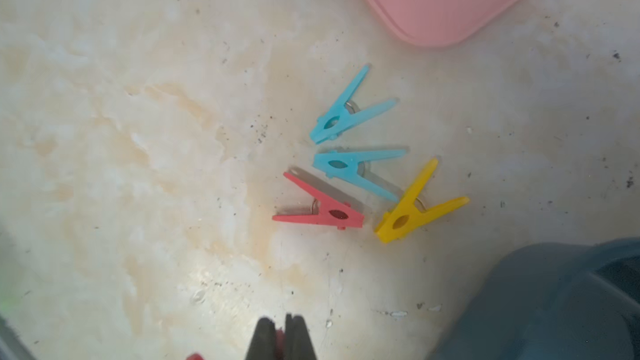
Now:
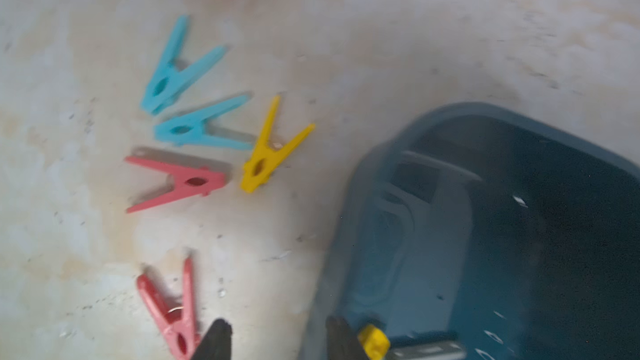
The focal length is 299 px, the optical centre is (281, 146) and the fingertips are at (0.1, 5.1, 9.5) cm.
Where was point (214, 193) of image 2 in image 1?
[349, 230]
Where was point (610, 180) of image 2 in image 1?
out of view
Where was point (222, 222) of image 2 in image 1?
[348, 258]
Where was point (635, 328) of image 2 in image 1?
out of view
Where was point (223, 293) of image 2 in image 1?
[329, 324]
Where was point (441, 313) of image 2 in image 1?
out of view
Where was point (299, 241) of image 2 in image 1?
[418, 308]
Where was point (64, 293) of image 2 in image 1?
[205, 264]
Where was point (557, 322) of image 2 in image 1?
out of view
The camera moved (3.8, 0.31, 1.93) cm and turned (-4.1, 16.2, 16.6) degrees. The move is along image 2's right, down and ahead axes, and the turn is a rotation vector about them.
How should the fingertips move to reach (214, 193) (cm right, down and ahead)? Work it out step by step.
In image 1: (349, 230)
Lens distortion: small
Without the rotation = (349, 230) rotated by (4.1, -16.2, -16.6) degrees = (281, 195)
Parallax in x = 281 - 214 = 67 px
Pixels from centre = 281 - 281 = 0 px
Depth = (focal length · move right - pixels from centre · move ahead) / parallax = (299 · 3.8 - 0 · 1.93) / 67 = (1136.2 - 0) / 67 = 1136.2 / 67 = 17.0 cm
Right of the camera ≈ -3.8 cm
Down from the camera ≈ 2.5 cm
From the fingertips = (right, down, depth) - fingertips = (-3.8, 2.5, 17.0) - (0.1, 5.1, 9.5) = (-3.9, -2.6, 7.5) cm
If I closed now, would that point be between the fingertips? no
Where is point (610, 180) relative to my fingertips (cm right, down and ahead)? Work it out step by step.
In image 1: out of view, so can't triangulate
Estimated depth ≈ 15.5 cm
Right of the camera ≈ 17.1 cm
Down from the camera ≈ 1.6 cm
From the fingertips = (right, down, depth) - fingertips = (17.1, 1.6, 15.5) - (0.1, 5.1, 9.5) = (17.0, -3.5, 6.0) cm
If I closed now, would that point be between the fingertips? no
